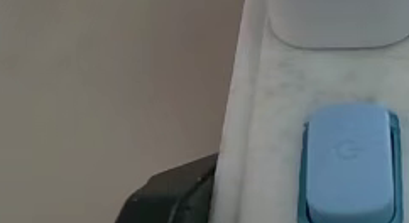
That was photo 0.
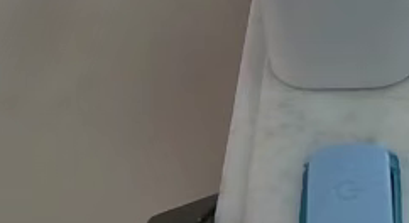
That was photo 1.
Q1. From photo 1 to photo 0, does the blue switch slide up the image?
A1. yes

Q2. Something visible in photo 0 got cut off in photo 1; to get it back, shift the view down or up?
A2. down

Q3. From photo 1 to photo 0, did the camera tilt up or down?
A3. down

